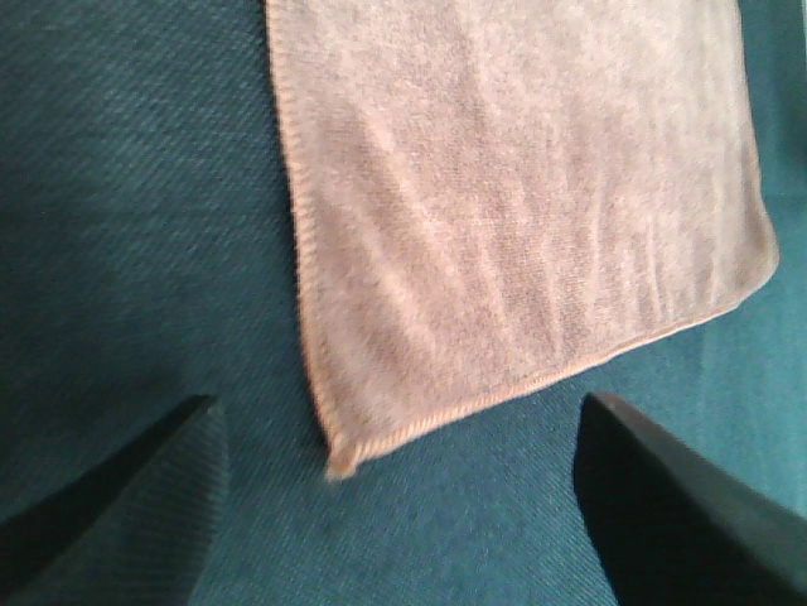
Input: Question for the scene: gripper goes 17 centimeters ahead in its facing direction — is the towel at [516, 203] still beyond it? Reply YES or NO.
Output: NO
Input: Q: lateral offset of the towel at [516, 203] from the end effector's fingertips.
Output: right: 4.4 centimeters
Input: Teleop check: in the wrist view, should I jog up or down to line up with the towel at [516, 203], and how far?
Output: up: 1.6 centimeters
